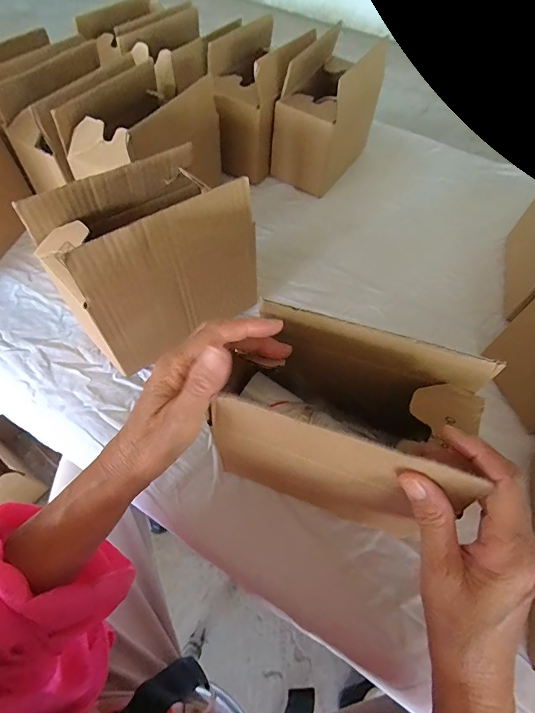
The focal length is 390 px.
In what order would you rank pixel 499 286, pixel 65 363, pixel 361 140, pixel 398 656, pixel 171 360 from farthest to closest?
pixel 361 140 > pixel 499 286 > pixel 65 363 > pixel 398 656 > pixel 171 360

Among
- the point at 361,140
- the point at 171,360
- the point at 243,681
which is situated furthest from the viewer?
the point at 243,681

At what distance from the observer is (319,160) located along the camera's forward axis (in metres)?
0.553

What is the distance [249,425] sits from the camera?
24.0 centimetres

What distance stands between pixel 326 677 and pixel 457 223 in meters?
0.901

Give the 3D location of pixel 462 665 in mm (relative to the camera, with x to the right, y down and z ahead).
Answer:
(99, 157, 197)

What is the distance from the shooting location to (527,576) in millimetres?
191

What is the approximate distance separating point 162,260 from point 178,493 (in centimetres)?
21.1

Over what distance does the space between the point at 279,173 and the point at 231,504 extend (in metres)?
0.498

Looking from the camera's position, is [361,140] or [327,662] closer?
[361,140]

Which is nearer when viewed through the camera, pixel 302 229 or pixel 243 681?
pixel 302 229

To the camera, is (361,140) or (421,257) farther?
(361,140)

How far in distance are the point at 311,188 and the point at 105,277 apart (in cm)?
39.4

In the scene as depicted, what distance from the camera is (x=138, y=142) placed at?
15.54 inches

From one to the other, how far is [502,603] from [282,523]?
19.2 centimetres

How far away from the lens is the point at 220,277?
0.378 meters

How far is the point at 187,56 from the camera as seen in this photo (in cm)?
51.0

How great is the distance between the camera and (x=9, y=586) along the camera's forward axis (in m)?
0.219

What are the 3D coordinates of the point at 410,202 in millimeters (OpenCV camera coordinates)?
(221, -236, 596)

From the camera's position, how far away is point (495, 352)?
0.415 m

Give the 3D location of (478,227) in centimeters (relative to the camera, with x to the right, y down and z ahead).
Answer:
(31.2, -19.1, 57.4)

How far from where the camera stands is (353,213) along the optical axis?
0.576 meters

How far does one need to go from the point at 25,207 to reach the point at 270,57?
37.5 cm
